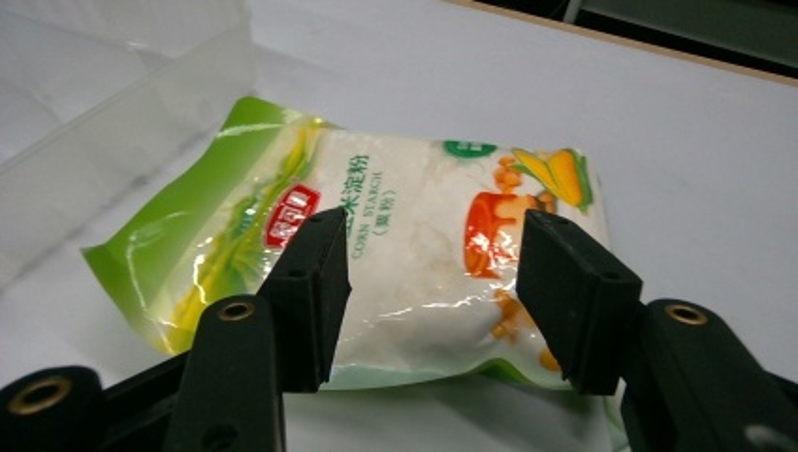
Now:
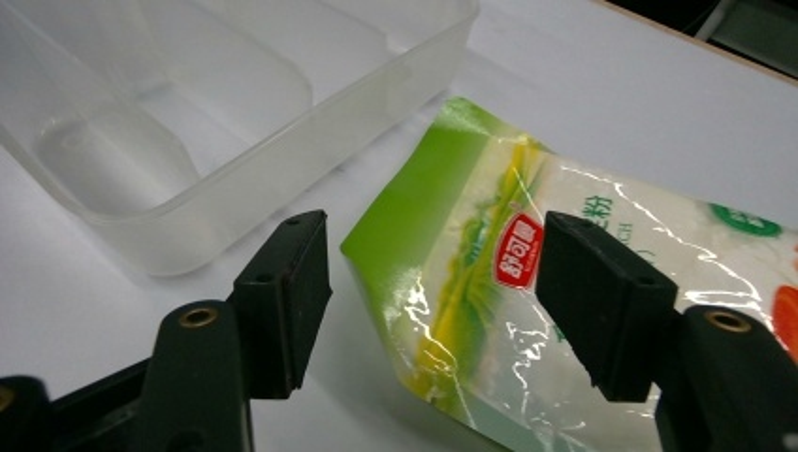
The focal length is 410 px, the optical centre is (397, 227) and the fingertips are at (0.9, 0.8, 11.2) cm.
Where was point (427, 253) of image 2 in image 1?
[194, 234]
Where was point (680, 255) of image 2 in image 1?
[412, 187]
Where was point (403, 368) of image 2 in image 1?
[155, 332]
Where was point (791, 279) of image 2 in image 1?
[488, 186]
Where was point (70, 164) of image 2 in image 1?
out of view
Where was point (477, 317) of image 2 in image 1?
[239, 279]
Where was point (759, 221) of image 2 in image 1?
[480, 146]
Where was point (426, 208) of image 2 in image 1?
[202, 197]
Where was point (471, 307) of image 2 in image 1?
[235, 272]
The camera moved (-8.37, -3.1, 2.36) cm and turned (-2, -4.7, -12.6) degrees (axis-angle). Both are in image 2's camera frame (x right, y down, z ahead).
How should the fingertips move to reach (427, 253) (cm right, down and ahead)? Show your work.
Same point in image 1: (194, 234)
Lens distortion: small
Without the rotation = (194, 234) rotated by (2, 4.7, 12.6) degrees = (239, 180)
Shift in x = 239 - 427 = -188 px
Pixels from centre = 239 - 397 = -158 px
Depth = (focal length · move right - pixels from centre · move ahead) / shift = (410 · (-8.37) - (-158) · 2.36) / (-188) = (-3431.7 - (-372.88)) / (-188) = -3058.82 / (-188) = 16.3 cm
Right of the camera = (x - centre x) · depth / focal length = (427 - 397) · 16.3 / 410 = 1.2 cm
Down from the camera = (y - centre y) · depth / focal length = (253 - 227) · 16.3 / 410 = 1.0 cm
Offset = (right, down, depth) - fingertips = (1.2, 1.0, 16.3) - (0.9, 0.8, 11.2) = (0.3, 0.2, 5.1) cm
Between the fingers? no
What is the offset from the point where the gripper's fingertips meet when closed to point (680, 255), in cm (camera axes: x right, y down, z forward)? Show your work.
Same point in image 1: (412, 187)
Lens distortion: small
Without the rotation = (412, 187) rotated by (2, 4.7, 12.6) degrees = (456, 180)
Shift in x = 456 - 680 = -224 px
Pixels from centre = 456 - 397 = 59 px
Depth = (focal length · move right - pixels from centre · move ahead) / shift = (410 · (-8.37) - 59 · 2.36) / (-224) = (-3431.7 - 139.24) / (-224) = -3570.94 / (-224) = 15.9 cm
Right of the camera = (x - centre x) · depth / focal length = (680 - 397) · 15.9 / 410 = 11.0 cm
Down from the camera = (y - centre y) · depth / focal length = (255 - 227) · 15.9 / 410 = 1.1 cm
Offset = (right, down, depth) - fingertips = (11.0, 1.1, 15.9) - (0.9, 0.8, 11.2) = (10.1, 0.3, 4.7) cm
Between the fingers? no
